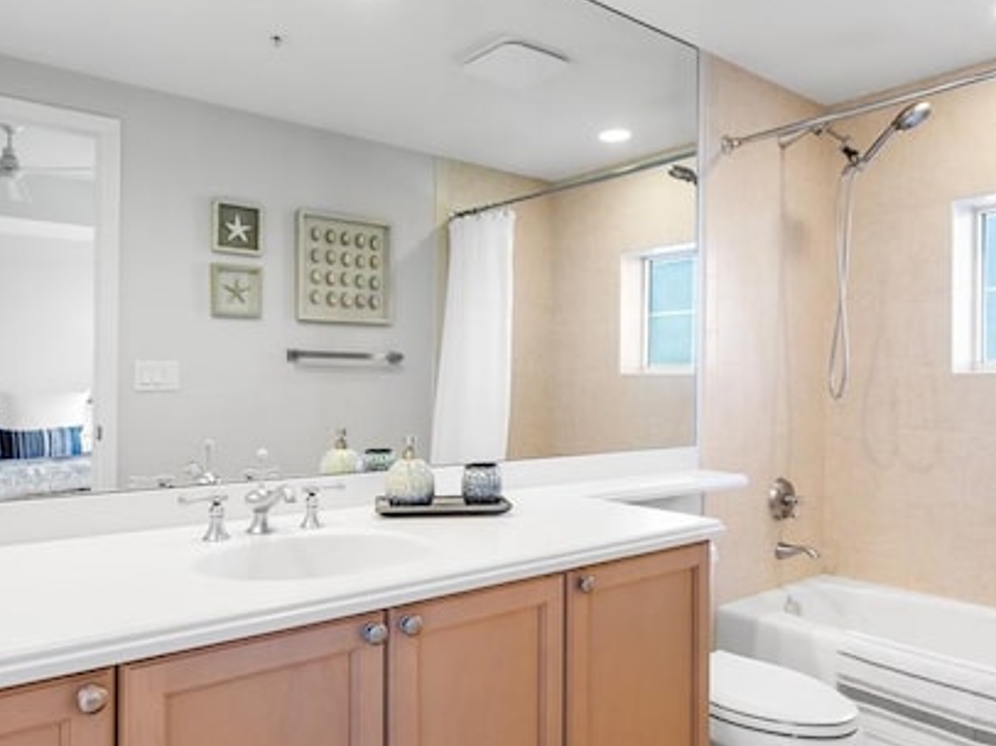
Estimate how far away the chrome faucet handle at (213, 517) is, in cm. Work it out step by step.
Opposite edges: (177, 498), (227, 498)
True size ≈ 9.8 cm
Size in the image = 227 - 177 = 50 px
Focal length ≈ 770 px
Distance from the camera = focal length · true size / size in the image = 770 · 9.8 / 50 = 150.9 cm
